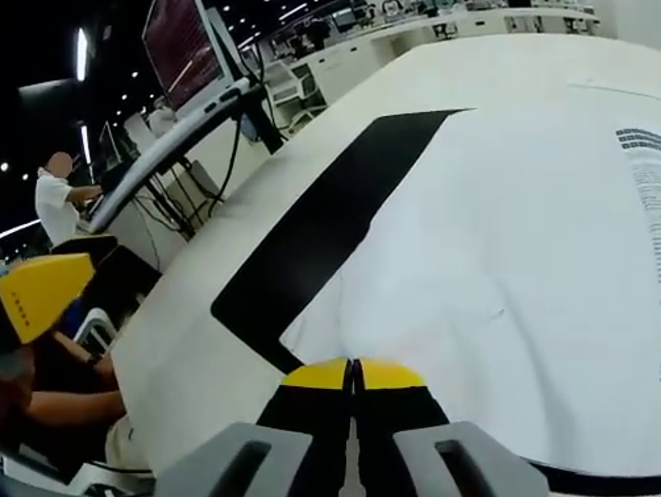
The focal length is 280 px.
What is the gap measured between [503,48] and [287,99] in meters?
2.772

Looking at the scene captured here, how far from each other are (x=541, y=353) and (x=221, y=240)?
0.306 metres

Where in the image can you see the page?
(481, 248)

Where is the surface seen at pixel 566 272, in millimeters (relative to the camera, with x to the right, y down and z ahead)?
(116, 13, 100)

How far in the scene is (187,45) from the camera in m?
0.280

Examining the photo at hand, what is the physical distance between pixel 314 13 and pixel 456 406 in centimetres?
608.8

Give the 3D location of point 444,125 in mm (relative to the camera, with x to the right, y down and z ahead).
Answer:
(120, -130, 257)

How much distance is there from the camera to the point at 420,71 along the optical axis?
462 mm

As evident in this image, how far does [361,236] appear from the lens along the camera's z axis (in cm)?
19.8

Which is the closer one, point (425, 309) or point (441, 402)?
point (441, 402)

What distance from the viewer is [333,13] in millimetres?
4030

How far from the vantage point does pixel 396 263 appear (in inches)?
6.40

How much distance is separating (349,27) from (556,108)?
5.848 metres

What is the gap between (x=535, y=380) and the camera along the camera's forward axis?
0.080 metres

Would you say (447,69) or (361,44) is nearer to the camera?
(447,69)

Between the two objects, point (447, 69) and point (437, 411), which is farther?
point (447, 69)

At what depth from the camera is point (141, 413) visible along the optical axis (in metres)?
0.168

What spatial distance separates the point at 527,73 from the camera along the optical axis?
0.934 ft
